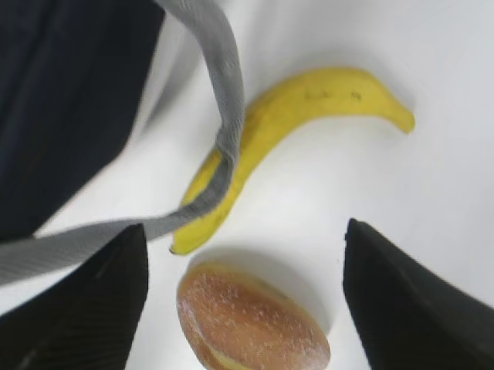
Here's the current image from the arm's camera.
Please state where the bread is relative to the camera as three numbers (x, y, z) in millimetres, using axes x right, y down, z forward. (-5, 98, 240)
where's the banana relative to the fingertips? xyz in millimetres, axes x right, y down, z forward (48, -80, 148)
